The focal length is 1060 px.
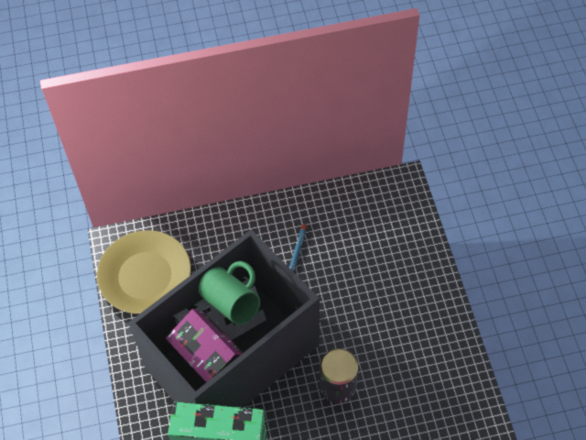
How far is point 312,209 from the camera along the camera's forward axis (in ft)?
7.73

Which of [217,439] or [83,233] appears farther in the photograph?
[83,233]

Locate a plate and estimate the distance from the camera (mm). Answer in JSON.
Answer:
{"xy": [141, 269], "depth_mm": 2285}

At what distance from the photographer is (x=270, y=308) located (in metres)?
2.23

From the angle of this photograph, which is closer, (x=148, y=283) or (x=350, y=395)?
(x=350, y=395)

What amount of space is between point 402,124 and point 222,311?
0.76m

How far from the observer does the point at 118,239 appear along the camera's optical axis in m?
2.30

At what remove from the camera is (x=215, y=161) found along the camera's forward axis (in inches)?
97.43

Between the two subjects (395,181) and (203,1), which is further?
(203,1)

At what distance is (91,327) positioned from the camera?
2984mm

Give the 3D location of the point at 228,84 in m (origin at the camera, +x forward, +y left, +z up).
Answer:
(2.241, 0.136, 0.284)

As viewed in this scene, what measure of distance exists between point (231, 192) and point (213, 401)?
29.09 inches

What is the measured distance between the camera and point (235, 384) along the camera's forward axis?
6.582 ft

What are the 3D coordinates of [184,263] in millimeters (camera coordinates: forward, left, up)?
(2274, 232, -93)

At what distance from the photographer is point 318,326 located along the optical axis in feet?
6.92

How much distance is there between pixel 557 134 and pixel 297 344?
1520 mm

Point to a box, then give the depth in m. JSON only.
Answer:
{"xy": [203, 345], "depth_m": 1.979}

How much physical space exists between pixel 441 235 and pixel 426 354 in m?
0.28

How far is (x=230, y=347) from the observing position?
1970 millimetres
